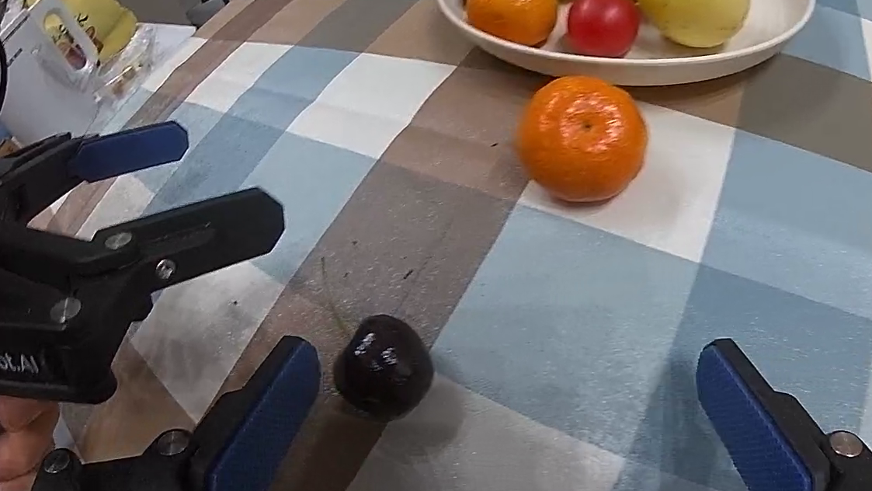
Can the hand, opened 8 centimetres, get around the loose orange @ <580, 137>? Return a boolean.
True
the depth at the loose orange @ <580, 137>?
I'd estimate 16.8 centimetres.
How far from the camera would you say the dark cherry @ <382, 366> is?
13.8 centimetres.
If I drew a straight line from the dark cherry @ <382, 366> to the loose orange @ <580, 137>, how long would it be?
~10.3 centimetres
